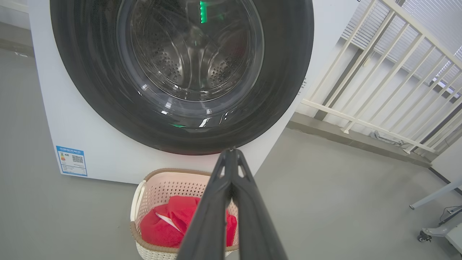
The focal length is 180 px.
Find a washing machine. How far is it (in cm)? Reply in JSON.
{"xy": [177, 78], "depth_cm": 42.8}
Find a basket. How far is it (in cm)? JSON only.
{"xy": [167, 182], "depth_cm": 50.5}
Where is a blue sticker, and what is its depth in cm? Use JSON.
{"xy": [71, 156], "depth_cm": 45.6}
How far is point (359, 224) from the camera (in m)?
0.767
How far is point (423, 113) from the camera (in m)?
1.631
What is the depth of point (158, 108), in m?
0.415
